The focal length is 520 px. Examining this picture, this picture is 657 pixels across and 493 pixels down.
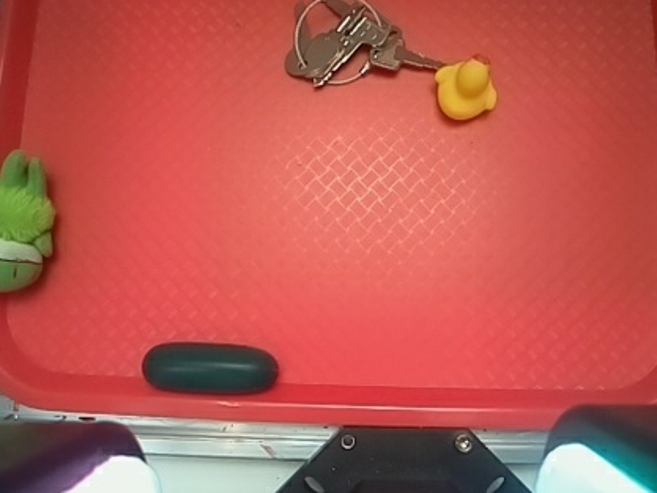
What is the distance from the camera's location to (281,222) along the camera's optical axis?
1.038ft

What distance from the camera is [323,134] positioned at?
12.74 inches

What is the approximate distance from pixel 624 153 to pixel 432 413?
0.201 meters

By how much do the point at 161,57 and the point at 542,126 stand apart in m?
0.245

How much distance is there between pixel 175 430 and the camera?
11.97 inches

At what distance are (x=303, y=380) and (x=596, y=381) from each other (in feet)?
0.570

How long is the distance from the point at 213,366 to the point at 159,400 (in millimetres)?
40

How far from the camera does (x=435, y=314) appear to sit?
308 millimetres

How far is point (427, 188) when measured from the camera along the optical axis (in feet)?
1.044

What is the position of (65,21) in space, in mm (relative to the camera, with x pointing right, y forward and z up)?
(-174, 338, 149)

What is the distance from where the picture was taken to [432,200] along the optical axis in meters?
0.317

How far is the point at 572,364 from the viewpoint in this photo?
0.302m

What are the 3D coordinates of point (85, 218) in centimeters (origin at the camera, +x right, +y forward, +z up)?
(-15.0, 31.9, 1.8)

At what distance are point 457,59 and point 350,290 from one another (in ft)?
0.527

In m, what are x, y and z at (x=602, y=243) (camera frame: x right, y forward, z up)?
(0.167, 0.312, 0.002)

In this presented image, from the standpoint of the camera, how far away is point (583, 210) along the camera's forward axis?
31.5cm

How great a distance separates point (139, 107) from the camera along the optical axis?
0.328 m

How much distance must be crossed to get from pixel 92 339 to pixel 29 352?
0.136 feet
